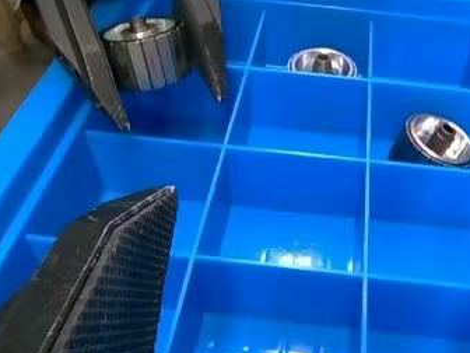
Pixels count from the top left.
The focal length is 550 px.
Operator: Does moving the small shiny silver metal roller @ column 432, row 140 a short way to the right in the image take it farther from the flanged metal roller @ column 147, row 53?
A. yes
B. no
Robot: A
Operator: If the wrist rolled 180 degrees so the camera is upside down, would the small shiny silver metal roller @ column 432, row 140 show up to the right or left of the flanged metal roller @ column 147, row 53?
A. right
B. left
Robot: B
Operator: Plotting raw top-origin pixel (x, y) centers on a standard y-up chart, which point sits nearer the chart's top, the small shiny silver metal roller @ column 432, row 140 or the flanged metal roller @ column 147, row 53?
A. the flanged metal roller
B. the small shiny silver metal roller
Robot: B
